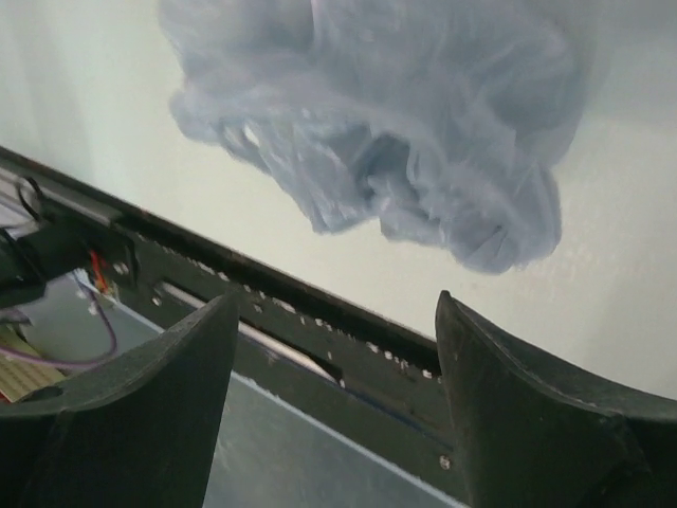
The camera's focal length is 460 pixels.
As for the rail at (290, 308) and point (643, 235), the farther away is the rail at (290, 308).
The distance from the camera to point (506, 110) is 23.6 centimetres.
Of point (136, 138) and point (547, 272), the more remote from the camera is point (136, 138).
